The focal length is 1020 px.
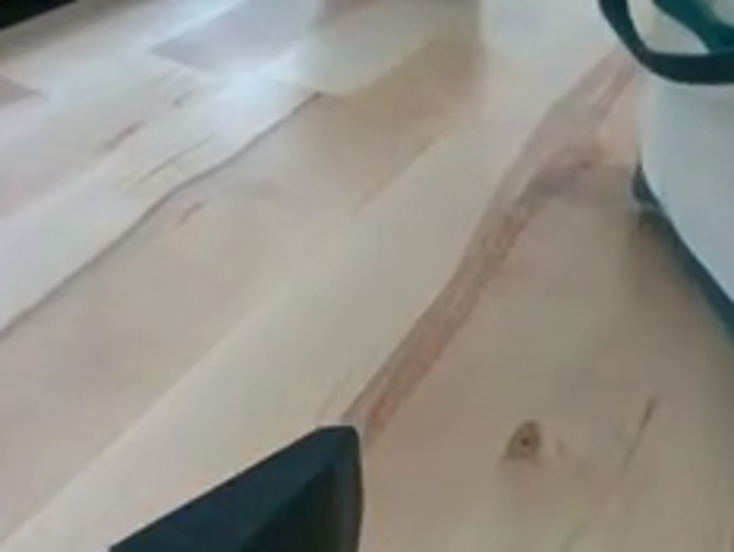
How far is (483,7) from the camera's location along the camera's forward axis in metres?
0.553

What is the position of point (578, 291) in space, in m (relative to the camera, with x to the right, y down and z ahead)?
(0.072, 0.005, 0.341)

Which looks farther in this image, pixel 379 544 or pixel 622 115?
pixel 622 115

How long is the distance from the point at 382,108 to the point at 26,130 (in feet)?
0.452

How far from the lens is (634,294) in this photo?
13.38 inches

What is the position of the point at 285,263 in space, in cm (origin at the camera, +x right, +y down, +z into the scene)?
(-2.5, -0.4, 34.3)

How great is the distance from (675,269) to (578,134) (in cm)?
10.2

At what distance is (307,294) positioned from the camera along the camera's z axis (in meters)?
0.329

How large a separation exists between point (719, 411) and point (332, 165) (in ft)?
0.585

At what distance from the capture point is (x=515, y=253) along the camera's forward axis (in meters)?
0.358

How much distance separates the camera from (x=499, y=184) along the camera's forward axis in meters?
0.398

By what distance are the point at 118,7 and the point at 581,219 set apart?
24.8 cm

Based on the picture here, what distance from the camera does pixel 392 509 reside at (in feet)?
0.850

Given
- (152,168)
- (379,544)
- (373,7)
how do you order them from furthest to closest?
(373,7) → (152,168) → (379,544)

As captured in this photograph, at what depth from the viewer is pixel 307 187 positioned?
0.382 metres

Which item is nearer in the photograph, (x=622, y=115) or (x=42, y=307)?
(x=42, y=307)

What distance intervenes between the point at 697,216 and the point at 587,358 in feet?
0.193

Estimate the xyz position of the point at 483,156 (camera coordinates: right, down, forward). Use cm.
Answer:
(4.9, -4.9, 41.6)

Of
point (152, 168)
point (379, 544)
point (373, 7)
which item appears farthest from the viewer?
point (373, 7)

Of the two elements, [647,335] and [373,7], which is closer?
[647,335]

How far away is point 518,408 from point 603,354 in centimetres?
4.1

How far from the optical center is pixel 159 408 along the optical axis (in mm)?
283

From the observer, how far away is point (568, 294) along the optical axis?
33.9cm
